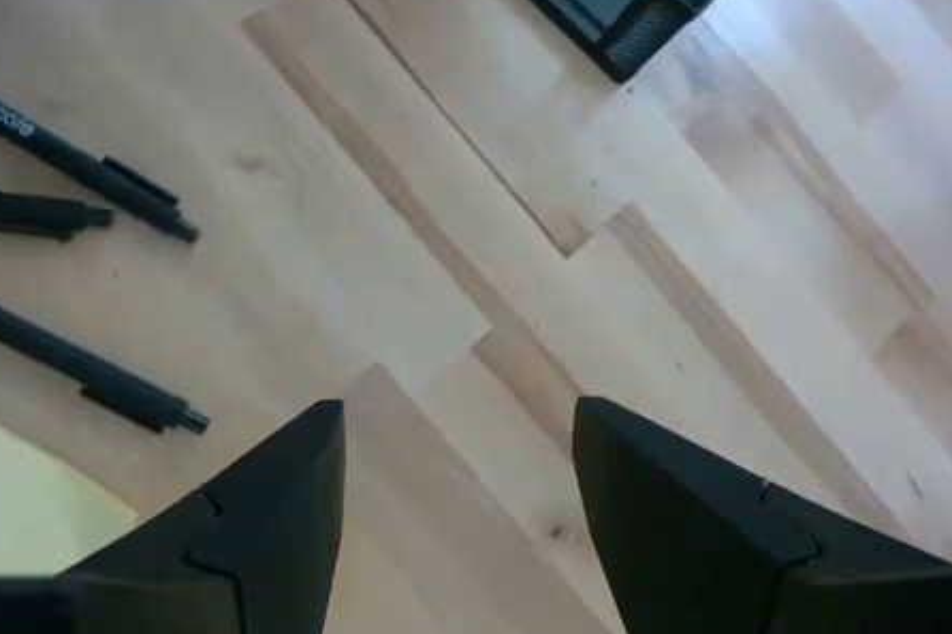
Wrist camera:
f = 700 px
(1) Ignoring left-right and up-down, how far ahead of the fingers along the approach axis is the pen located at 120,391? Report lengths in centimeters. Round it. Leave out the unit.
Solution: 11
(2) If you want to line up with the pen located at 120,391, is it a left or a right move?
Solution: left
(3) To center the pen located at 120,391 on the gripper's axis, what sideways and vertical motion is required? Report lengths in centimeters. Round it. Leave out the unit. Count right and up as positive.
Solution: [-11, -5]
